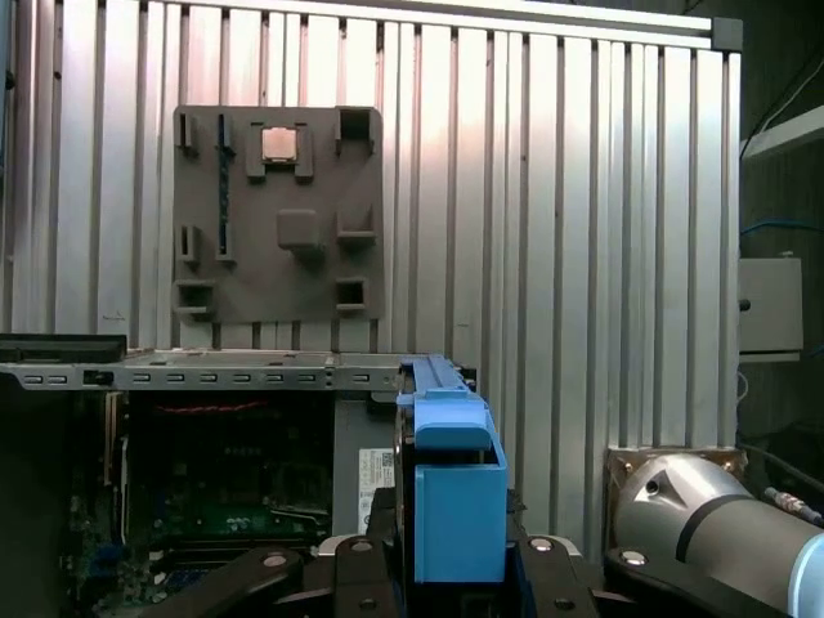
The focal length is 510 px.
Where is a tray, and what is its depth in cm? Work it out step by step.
Pixel: (259, 291)
Edges: (278, 107), (278, 321)
Size in the image = 321 - 107 = 214 px
True size ≈ 21.8 cm
Distance = focal length * true size / size in the image = 510 * 21.8 / 214 = 52.0 cm
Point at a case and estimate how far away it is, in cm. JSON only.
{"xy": [79, 377], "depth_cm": 33.8}
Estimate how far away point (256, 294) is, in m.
0.516
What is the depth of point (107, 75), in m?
0.507
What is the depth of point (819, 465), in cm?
141.9
